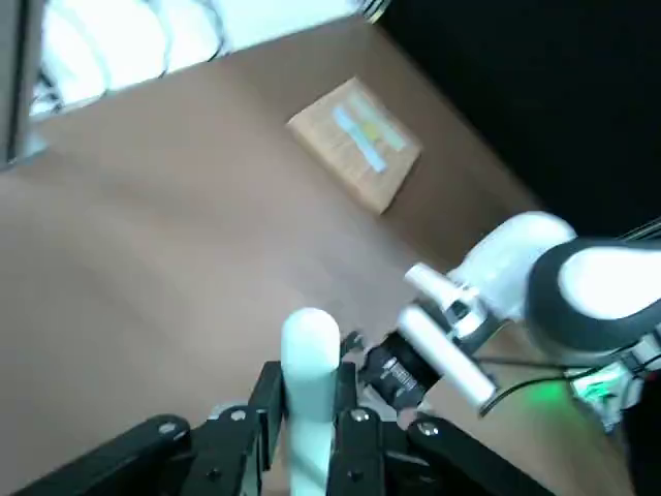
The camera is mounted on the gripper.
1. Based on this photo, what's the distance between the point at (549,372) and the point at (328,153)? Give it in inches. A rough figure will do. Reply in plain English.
Straight-line distance, the point at (549,372) to the point at (328,153): 26 in.
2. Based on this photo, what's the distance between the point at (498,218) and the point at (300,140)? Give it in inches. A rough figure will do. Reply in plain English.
Straight-line distance, the point at (498,218) to the point at (300,140): 25 in.
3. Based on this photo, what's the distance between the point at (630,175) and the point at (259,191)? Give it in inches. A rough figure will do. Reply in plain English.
Straight-line distance, the point at (630,175) to the point at (259,191): 47 in.
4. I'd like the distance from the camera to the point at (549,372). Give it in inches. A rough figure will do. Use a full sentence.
The distance between the camera and the point at (549,372) comes out to 33 in.
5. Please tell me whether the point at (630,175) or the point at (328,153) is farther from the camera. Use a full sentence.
Comparing the point at (630,175) with the point at (328,153), the object at greater depth is the point at (630,175).
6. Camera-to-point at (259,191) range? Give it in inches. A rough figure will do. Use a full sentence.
The z-distance from the camera to the point at (259,191) is 24 in.
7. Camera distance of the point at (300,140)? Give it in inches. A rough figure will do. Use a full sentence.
The distance between the camera and the point at (300,140) comes out to 29 in.
